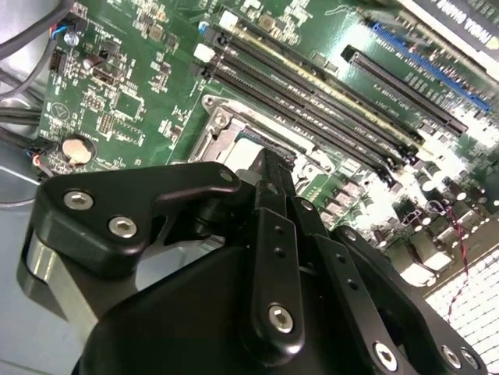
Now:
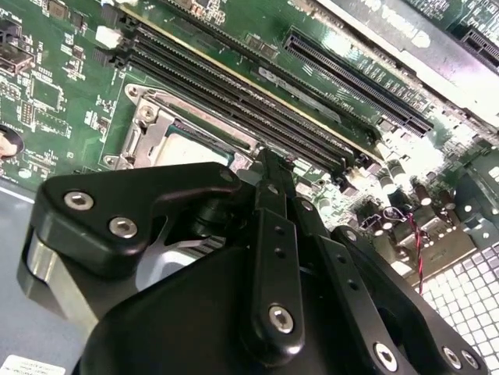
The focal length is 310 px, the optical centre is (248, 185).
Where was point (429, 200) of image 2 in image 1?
[464, 195]
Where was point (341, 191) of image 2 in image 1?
[390, 187]
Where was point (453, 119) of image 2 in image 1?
[482, 123]
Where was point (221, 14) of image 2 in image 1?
[294, 36]
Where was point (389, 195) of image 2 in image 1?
[427, 192]
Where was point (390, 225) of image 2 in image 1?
[429, 220]
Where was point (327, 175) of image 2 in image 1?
[374, 175]
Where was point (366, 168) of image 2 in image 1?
[412, 165]
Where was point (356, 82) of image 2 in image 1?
[406, 90]
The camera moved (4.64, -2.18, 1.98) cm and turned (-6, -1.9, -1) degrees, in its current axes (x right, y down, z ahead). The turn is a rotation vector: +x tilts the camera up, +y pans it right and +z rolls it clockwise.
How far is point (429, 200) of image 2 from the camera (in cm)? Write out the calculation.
Same point in image 1: (464, 195)
Lens distortion: small
With the camera's turn undone = (464, 195) rotated by (6, 1.9, 1) degrees = (480, 166)
Parallax in x = 480 - 429 = 51 px
Pixels from centre = 480 - 248 = 232 px
Depth = (focal length * move right - pixels from centre * move ahead) / parallax = (310 * 4.64 - 232 * 1.98) / 51 = (1438.4 - 459.36) / 51 = 979.04 / 51 = 19.2 cm
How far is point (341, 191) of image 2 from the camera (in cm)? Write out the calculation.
Same point in image 1: (390, 187)
Lens distortion: small
With the camera's turn undone = (390, 187) rotated by (6, 1.9, 1) degrees = (404, 157)
Parallax in x = 404 - 341 = 63 px
Pixels from centre = 404 - 248 = 156 px
Depth = (focal length * move right - pixels from centre * move ahead) / parallax = (310 * 4.64 - 156 * 1.98) / 63 = (1438.4 - 308.88) / 63 = 1129.52 / 63 = 17.9 cm
